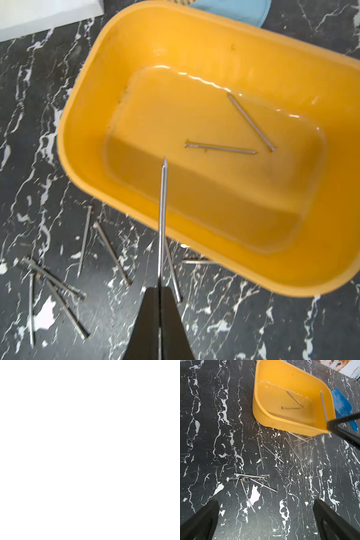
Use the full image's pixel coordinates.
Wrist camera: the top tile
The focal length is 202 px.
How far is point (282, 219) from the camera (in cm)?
19.7
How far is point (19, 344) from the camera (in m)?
0.23
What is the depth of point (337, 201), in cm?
16.7
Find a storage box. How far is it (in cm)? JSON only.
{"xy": [222, 53], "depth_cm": 18.7}
